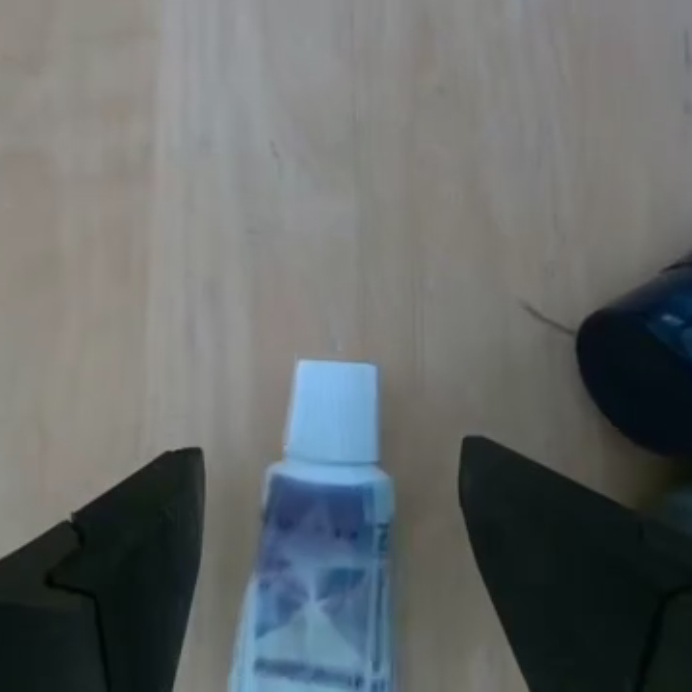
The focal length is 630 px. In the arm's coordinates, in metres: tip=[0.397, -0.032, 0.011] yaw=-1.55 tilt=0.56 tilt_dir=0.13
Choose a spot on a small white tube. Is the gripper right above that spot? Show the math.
Small white tube: at (326, 519)
Spot straight below the gripper: (329, 460)
Offset right in the image: about 0.000 m
Offset up in the image: about -0.010 m
Image right, in the arm's axes = (cos(yaw), sin(yaw)) = (cos(-1.55), sin(-1.55)) = (0.021, -1.000)
Image up, in the arm's axes = (-sin(yaw), cos(yaw)) = (1.000, 0.021)
Move = offset right * image right + offset up * image up = 0.000 * (0.021, -1.000) + (-0.010) * (1.000, 0.021) = (-0.010, 0.000) m
New position = tip + move = (0.397, -0.032) + (-0.010, 0.000) = (0.387, -0.032) m
Distance to move = sqrt((-0.010)^2 + 0.000^2) = 0.010 m
Lined up (within 0.02 m)? 0.010 < 0.02, so yes
